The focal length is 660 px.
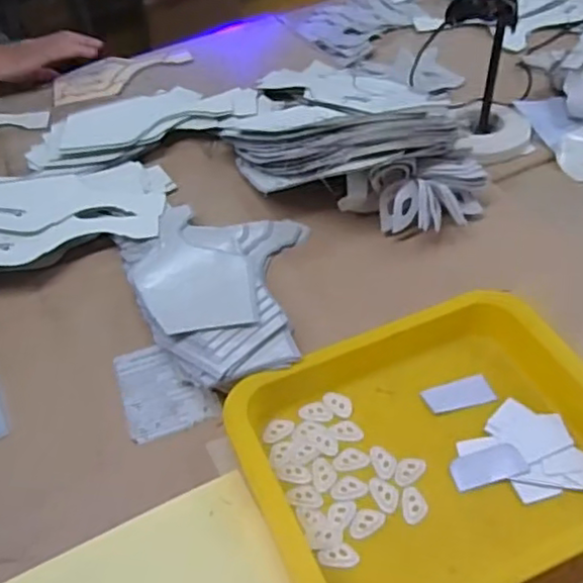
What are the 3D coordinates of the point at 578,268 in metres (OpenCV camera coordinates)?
(0.254, -0.022, 0.613)

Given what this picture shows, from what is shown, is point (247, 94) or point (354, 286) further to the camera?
point (247, 94)

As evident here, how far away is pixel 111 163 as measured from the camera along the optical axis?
71.5 cm

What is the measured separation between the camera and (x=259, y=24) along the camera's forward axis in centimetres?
95.3

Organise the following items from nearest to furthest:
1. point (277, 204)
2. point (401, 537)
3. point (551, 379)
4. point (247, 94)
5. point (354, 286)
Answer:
point (401, 537)
point (551, 379)
point (354, 286)
point (277, 204)
point (247, 94)

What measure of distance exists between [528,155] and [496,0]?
0.190m

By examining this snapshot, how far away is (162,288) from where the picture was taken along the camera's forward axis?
0.552 m

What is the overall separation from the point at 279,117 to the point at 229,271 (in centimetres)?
26.3

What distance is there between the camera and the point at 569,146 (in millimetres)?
764

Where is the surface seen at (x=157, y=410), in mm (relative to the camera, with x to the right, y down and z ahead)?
(-107, 93, 523)

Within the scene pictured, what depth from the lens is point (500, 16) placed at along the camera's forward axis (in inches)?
25.95

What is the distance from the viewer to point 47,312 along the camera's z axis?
0.585m

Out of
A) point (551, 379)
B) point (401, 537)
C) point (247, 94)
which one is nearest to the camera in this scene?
point (401, 537)

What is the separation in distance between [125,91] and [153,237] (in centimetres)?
31.7

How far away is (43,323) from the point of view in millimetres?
575

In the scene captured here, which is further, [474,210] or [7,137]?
[7,137]

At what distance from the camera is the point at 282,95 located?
824 millimetres

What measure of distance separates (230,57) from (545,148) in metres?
0.429

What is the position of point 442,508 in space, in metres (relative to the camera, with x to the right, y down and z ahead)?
(0.100, 0.145, 0.467)

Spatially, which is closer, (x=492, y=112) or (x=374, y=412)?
(x=374, y=412)

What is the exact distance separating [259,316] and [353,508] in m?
0.156

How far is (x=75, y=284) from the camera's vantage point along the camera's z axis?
0.608 m

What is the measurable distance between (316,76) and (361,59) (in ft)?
0.535
